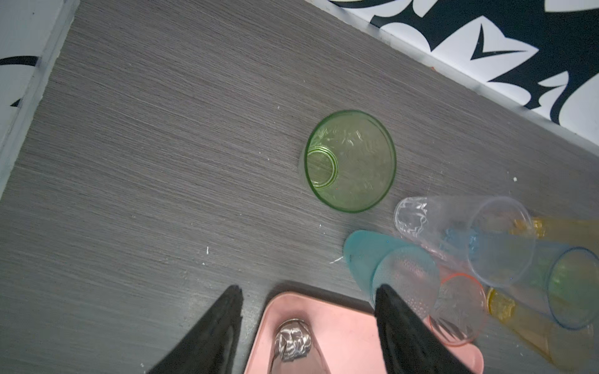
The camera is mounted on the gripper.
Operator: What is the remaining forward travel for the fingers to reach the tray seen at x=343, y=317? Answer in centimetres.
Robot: Around 13.5 cm forward.
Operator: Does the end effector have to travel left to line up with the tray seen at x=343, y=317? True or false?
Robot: false
